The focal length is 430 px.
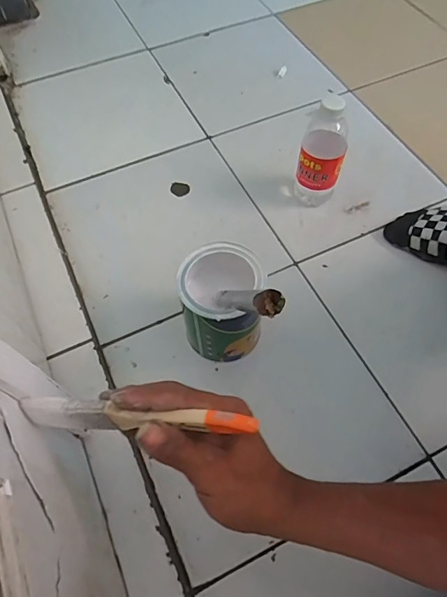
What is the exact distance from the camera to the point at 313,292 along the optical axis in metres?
0.602

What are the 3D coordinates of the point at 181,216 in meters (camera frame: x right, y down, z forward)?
(-0.067, -0.130, 0.682)

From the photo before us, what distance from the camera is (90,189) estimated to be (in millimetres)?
703

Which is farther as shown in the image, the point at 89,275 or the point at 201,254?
the point at 89,275

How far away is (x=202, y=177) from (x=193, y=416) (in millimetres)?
515

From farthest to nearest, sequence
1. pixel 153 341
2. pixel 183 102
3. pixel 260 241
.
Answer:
pixel 183 102 > pixel 260 241 > pixel 153 341

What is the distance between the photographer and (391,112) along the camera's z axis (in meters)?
0.923

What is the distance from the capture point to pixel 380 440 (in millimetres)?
512

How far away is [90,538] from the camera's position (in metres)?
0.377

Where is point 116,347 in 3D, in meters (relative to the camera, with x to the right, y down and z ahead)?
(-0.142, 0.064, 0.569)

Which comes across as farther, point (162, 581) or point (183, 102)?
point (183, 102)

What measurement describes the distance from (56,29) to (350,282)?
2.984 feet

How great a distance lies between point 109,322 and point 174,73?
572 mm

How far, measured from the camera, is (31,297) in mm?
575

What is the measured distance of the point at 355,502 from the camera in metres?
0.309

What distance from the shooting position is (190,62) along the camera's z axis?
0.877m

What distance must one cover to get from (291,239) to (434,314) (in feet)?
0.740

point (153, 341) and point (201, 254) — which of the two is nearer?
point (201, 254)

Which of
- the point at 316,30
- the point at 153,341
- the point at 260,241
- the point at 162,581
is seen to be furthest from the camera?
the point at 316,30

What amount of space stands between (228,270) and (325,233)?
0.670 ft

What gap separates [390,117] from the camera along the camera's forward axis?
93.4cm

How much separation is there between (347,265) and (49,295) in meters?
0.420

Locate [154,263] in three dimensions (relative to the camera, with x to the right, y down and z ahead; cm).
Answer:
(-10.2, -5.2, 63.2)
